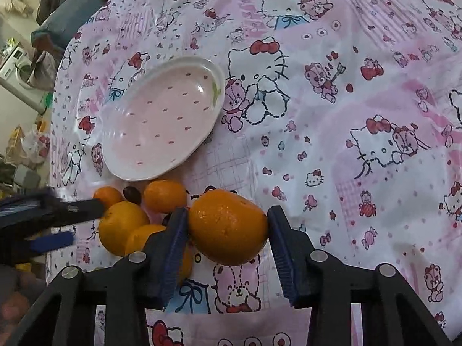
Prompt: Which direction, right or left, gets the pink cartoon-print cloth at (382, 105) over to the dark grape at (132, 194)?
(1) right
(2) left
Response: 2

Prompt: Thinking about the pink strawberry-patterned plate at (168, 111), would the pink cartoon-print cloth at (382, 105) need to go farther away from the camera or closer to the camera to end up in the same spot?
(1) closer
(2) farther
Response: 2

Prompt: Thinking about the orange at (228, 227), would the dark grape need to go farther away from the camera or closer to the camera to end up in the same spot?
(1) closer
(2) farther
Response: 1

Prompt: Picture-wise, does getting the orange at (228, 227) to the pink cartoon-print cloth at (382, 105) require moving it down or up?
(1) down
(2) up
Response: 2

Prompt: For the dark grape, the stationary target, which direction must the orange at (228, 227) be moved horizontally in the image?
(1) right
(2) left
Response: 2

